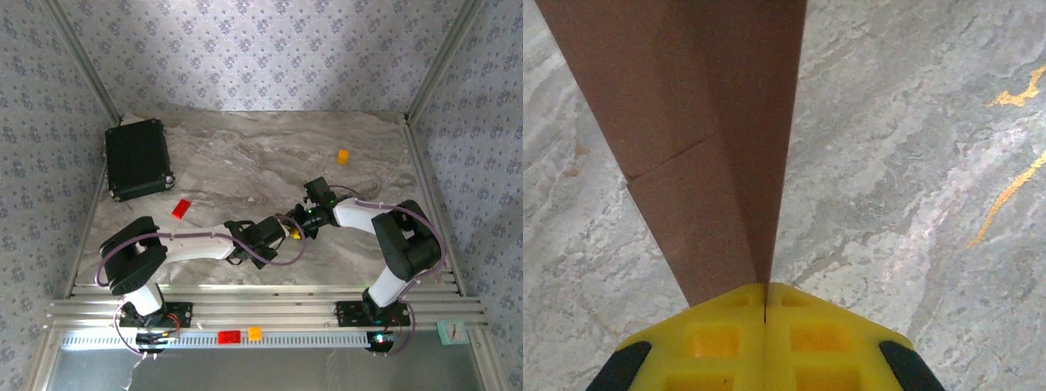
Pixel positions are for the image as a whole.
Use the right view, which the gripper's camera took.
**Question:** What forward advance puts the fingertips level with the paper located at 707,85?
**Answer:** About 0.037 m

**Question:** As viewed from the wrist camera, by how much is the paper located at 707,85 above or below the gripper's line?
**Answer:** Up by 0.048 m

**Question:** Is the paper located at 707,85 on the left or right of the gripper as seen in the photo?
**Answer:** Left

